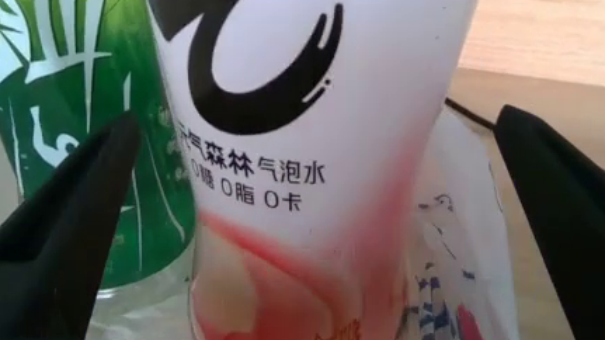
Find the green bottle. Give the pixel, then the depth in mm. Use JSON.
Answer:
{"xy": [70, 72], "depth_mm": 133}

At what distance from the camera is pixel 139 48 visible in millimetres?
144

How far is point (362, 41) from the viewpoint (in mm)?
69

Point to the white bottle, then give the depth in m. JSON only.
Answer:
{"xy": [317, 100], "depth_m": 0.074}

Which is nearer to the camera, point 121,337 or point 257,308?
point 257,308

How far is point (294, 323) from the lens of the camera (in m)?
0.108

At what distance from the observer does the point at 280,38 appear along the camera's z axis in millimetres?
68

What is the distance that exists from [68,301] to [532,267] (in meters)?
0.200

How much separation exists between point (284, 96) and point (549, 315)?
0.565 ft

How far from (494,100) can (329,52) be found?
34.8 cm

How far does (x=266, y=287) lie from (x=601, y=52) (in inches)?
16.36

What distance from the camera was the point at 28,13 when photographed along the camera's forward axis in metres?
0.119

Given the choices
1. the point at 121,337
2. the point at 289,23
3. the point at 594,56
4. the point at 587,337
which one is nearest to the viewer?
the point at 289,23

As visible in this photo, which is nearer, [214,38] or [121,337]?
[214,38]

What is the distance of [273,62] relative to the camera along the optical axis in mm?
70

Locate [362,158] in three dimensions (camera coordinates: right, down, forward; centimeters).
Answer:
(1.1, -0.2, 8.3)

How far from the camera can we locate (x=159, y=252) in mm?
182

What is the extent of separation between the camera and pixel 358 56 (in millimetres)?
70

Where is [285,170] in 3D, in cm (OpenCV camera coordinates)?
(-0.3, 0.0, 8.2)
